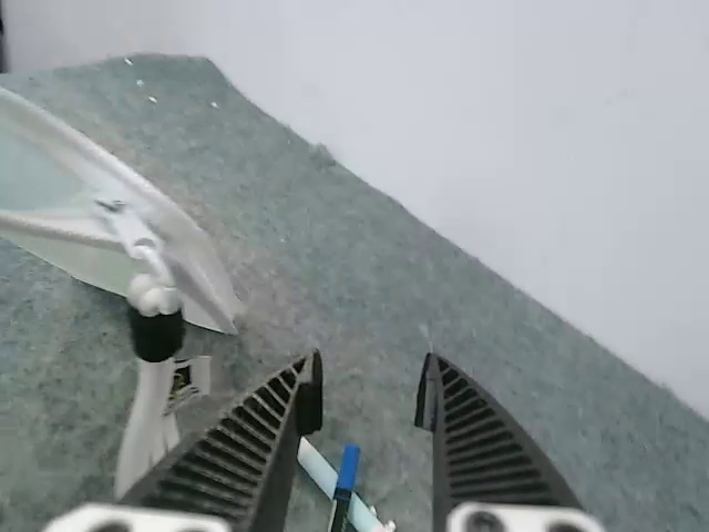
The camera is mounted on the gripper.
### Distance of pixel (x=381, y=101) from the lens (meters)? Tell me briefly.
From the viewpoint of this photo, pixel (x=381, y=101) is 0.471 meters away.

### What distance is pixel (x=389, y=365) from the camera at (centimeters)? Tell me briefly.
Along the camera's viewing axis, pixel (x=389, y=365) is 36.2 centimeters out.

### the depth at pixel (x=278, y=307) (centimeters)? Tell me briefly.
The camera sees pixel (x=278, y=307) at a depth of 37.6 centimeters.

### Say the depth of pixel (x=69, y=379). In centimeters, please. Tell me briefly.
The depth of pixel (x=69, y=379) is 29.5 centimeters.

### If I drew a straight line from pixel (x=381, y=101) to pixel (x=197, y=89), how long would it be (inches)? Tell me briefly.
Pixel (x=381, y=101) and pixel (x=197, y=89) sit about 9.3 inches from each other.

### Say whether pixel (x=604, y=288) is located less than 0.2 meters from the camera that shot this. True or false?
False.

